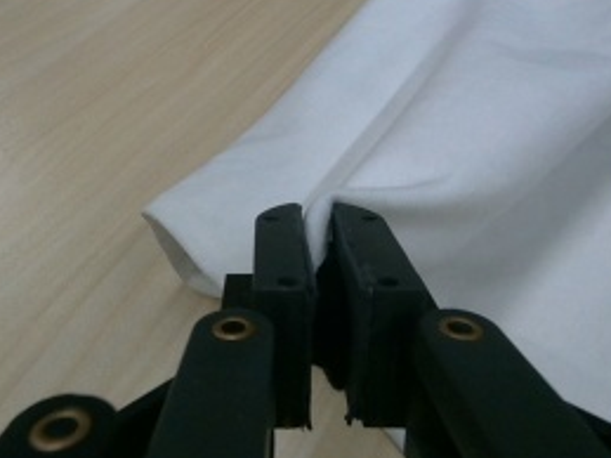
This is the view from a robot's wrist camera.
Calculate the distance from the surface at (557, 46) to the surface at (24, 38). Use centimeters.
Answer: I get 25.3 centimeters.
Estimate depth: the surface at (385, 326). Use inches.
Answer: It's roughly 3.1 inches from the lens.
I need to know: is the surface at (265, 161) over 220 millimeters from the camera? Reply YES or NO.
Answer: NO.
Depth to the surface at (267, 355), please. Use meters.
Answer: About 0.067 meters.
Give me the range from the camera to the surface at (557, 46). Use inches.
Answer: The depth is 7.2 inches.
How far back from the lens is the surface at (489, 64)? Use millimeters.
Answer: That's 174 millimeters.
